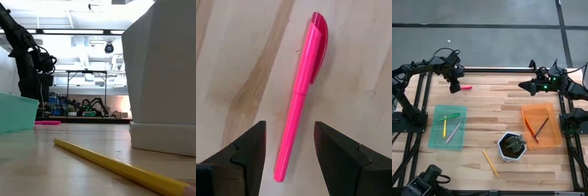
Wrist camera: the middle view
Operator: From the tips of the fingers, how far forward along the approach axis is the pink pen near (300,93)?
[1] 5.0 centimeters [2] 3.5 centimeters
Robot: [2] 3.5 centimeters
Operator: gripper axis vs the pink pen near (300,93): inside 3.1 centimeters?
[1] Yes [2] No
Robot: [1] Yes
